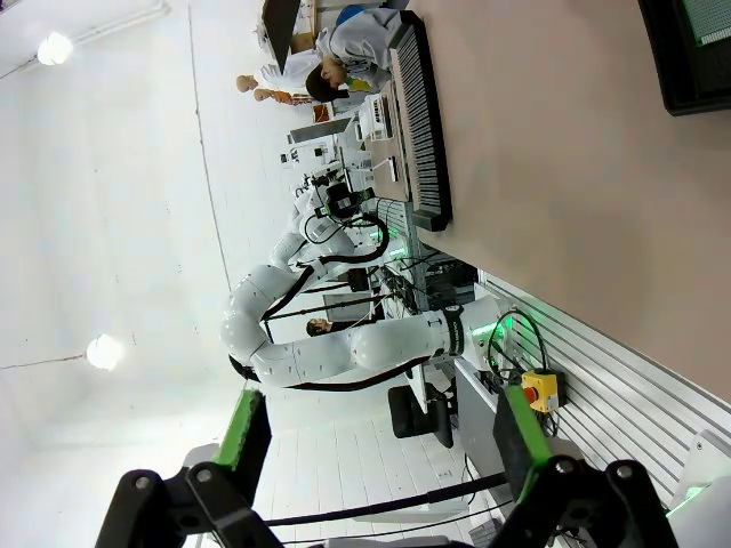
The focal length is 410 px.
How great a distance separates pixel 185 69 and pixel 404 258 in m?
4.076

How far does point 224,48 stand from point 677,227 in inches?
206.77

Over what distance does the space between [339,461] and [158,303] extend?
325.5cm

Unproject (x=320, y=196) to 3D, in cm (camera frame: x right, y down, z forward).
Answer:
(-12.3, -22.7, 106.0)

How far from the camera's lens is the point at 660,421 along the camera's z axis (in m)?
0.463

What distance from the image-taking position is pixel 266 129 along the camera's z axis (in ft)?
15.138

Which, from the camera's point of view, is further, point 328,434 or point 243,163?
point 243,163

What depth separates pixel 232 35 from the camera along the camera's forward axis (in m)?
4.198

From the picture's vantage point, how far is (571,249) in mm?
433

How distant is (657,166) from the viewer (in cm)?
26.9

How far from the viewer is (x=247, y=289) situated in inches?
41.93

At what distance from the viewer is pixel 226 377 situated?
5376 mm

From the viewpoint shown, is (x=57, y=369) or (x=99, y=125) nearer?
(x=99, y=125)

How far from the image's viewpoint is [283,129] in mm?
4652

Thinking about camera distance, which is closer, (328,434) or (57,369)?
(328,434)

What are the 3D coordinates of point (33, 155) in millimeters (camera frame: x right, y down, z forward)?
(-4576, -1748, 4100)

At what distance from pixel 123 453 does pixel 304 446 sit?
213.9 cm

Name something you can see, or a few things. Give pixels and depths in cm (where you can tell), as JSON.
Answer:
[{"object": "PCB", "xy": [715, 18]}, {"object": "tray", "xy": [685, 79], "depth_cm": 19.8}]
